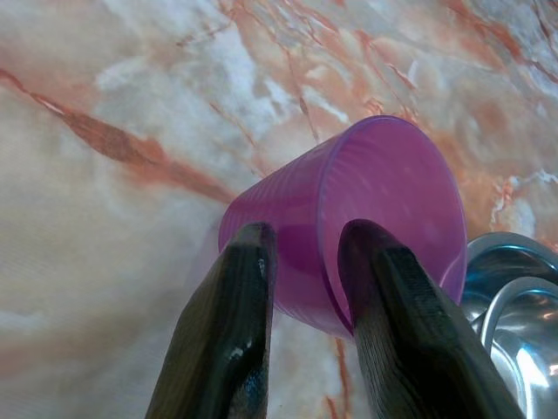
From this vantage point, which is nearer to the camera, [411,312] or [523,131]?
[411,312]

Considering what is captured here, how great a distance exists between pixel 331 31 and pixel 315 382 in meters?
0.240

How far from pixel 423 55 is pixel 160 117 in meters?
0.258

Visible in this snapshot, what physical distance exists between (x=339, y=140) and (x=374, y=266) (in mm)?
45

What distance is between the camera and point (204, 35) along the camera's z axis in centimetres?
20.5

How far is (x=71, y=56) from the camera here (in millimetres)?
162

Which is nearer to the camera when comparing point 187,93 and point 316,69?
point 187,93

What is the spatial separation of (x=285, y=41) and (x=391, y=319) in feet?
0.719

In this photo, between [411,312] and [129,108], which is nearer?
[411,312]

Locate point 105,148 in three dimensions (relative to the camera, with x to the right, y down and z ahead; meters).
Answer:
(-0.077, -0.026, 0.153)

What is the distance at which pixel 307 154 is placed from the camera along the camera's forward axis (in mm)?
118

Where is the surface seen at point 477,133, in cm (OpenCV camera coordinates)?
(17.3, -6.7, 31.4)

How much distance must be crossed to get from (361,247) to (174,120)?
12.8cm

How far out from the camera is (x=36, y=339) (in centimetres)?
11.7

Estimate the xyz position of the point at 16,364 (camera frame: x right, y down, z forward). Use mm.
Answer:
(-85, 50, 112)

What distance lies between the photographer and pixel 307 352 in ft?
0.532

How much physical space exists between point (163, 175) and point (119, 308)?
0.199ft

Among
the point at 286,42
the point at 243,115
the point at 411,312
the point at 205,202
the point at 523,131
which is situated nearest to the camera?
the point at 411,312

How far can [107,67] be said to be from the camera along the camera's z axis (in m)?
0.168

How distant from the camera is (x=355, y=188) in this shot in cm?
14.7

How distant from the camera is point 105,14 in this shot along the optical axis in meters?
0.179

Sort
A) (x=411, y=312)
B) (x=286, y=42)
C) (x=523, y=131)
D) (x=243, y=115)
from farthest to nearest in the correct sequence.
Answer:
(x=523, y=131), (x=286, y=42), (x=243, y=115), (x=411, y=312)

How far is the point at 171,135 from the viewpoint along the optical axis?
0.170m
